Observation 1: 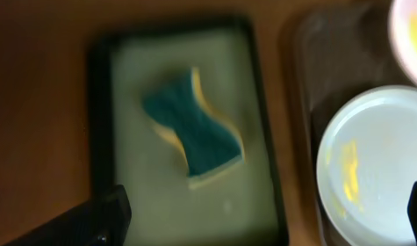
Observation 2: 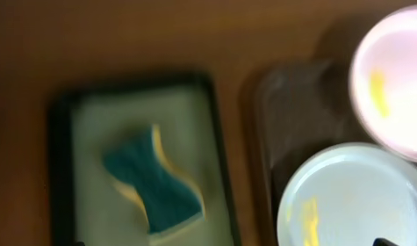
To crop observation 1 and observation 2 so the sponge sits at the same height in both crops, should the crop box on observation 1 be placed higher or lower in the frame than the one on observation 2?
Higher

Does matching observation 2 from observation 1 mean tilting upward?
Yes

